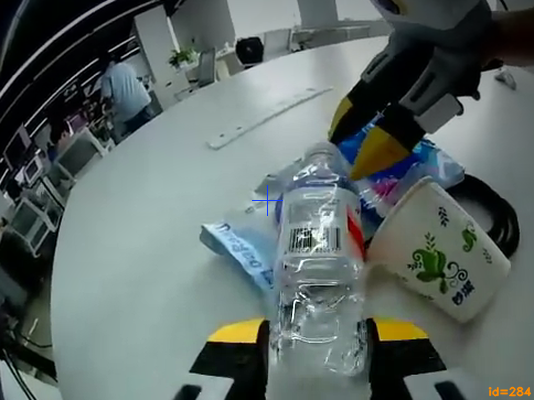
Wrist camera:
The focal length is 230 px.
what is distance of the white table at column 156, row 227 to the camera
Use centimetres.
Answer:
Roughly 28.4 cm.
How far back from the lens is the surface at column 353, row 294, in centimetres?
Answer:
Roughly 10.1 cm.
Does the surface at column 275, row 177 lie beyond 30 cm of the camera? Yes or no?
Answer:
No.
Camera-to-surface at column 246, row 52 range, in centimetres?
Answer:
Roughly 207.0 cm.
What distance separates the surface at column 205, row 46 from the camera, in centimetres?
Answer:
Roughly 420.6 cm.
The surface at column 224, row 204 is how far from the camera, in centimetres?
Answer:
Roughly 27.0 cm.
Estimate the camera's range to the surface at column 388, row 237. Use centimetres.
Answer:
Roughly 12.2 cm.
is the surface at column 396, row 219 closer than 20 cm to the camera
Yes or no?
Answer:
Yes.
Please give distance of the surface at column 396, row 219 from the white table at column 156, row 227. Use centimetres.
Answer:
Roughly 27.8 cm.
